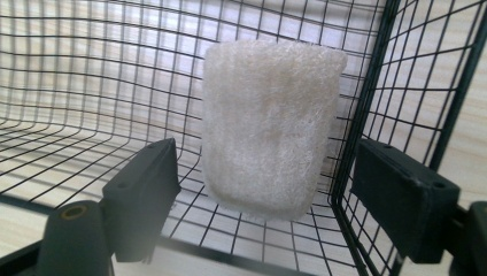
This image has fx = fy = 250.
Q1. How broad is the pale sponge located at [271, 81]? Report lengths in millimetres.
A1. 56 mm

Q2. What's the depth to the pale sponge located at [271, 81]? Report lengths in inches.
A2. 3.7 in

